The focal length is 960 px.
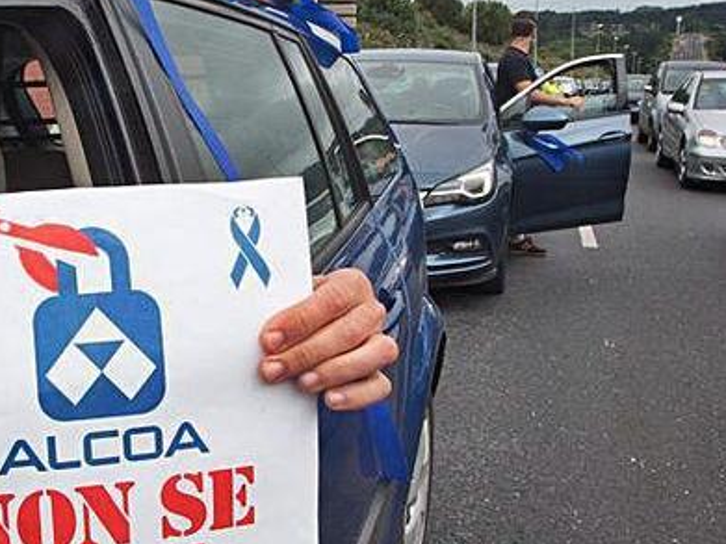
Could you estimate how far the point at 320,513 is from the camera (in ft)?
5.17

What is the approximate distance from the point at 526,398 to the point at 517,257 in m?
3.23

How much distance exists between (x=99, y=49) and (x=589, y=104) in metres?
6.39

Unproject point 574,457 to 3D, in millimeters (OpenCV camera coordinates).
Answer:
(801, 722, 3960)

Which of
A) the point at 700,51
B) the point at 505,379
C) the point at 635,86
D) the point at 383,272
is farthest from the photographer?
the point at 700,51

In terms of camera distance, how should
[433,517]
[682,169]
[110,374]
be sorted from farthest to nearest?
[682,169] > [433,517] > [110,374]

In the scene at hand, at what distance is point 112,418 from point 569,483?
306cm

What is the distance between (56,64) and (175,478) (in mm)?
729

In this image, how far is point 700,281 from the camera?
713 cm

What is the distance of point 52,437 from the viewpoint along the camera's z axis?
85 centimetres

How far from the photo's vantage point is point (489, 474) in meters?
3.77

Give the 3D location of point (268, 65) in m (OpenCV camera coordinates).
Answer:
(-0.23, -0.49, 2.26)

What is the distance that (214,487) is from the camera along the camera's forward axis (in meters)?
0.97

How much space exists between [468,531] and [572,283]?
381 cm

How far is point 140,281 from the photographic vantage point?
890 mm

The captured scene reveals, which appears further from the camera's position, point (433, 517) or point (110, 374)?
point (433, 517)

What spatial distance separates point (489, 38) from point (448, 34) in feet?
49.2

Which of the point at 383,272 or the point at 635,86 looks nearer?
the point at 383,272

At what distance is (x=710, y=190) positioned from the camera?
475 inches

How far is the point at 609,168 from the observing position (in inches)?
252

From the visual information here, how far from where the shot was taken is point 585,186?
6.44 m

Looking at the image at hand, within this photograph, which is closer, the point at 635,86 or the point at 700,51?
the point at 635,86

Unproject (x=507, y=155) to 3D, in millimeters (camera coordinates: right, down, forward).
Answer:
(883, -739, 6307)
